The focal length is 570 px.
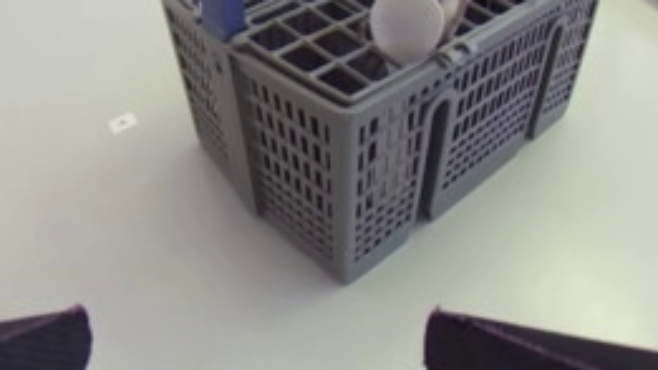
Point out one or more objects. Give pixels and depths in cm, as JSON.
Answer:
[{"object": "basket", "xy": [374, 54], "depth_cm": 21.7}]

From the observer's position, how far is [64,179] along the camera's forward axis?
1.105 feet

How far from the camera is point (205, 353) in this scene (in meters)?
0.26

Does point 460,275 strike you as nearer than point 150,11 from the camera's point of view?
Yes

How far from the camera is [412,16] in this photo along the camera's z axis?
0.645ft

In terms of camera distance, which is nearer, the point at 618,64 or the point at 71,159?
the point at 71,159

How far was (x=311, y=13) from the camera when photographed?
0.23 meters

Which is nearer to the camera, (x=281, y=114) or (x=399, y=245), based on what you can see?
(x=281, y=114)

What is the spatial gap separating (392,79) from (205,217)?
0.16 meters

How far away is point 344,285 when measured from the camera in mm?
286

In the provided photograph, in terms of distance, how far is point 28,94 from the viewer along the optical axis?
1.298 ft

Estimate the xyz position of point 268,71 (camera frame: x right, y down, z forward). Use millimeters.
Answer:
(-22, -43, 211)

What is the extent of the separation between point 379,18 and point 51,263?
0.22 meters

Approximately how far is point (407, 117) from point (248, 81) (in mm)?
68

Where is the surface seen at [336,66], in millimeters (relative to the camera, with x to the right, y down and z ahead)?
(3, -44, 208)

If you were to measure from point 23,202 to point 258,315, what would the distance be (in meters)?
0.17

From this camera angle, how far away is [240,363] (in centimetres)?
25.7

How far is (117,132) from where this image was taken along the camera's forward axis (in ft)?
1.20
